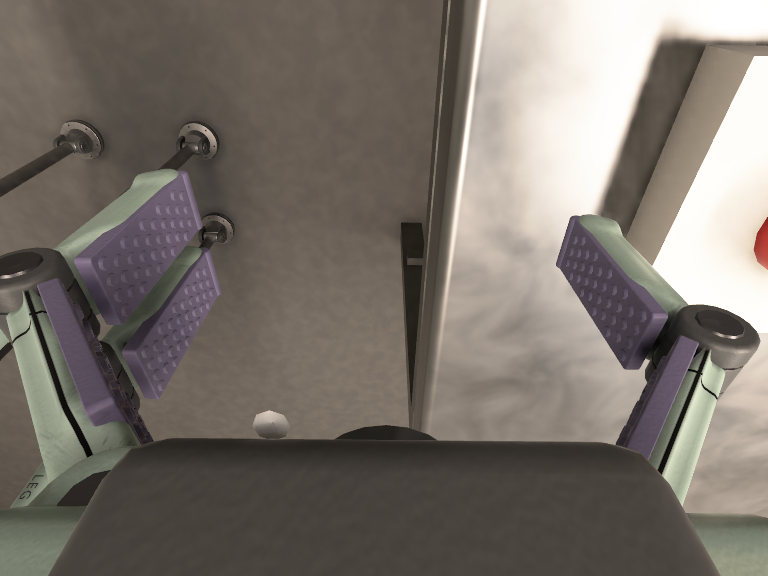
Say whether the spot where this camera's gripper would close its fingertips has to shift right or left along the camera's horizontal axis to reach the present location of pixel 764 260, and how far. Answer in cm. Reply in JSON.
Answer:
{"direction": "right", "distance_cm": 15.8}

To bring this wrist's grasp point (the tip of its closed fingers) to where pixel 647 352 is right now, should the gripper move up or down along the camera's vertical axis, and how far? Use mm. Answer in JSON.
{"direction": "down", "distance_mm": 30}

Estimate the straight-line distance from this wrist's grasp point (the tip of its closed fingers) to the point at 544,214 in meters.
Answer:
0.100

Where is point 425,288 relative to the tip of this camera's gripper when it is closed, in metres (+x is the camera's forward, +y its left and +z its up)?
(0.142, -0.027, -0.015)

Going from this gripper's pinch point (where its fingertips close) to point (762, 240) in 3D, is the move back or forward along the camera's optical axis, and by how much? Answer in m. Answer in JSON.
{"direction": "forward", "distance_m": 0.038}

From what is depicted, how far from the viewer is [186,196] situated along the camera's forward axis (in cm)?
11.9

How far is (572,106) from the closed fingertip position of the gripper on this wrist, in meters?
0.101

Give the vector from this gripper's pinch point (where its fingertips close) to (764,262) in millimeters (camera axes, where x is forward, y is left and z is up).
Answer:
(42, -159, -4)

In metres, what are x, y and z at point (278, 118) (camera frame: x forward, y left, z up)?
(1.034, 0.263, 0.422)

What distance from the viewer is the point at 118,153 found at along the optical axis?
42.92 inches

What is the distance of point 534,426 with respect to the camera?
29.6 centimetres

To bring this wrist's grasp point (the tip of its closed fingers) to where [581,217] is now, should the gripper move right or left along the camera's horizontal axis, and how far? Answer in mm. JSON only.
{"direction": "right", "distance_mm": 60}

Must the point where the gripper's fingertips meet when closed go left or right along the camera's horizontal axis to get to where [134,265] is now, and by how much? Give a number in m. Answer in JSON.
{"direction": "left", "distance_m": 0.059}

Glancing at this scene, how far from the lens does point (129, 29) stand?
0.921m

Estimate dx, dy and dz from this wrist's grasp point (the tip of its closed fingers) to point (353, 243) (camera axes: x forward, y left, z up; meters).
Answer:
(1.120, 0.092, 0.120)

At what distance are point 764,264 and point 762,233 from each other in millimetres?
15

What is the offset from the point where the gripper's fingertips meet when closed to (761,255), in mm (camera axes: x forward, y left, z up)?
(41, -157, -1)

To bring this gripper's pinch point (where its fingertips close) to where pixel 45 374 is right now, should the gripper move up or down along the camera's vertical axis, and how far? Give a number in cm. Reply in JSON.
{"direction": "down", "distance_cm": 2.7}
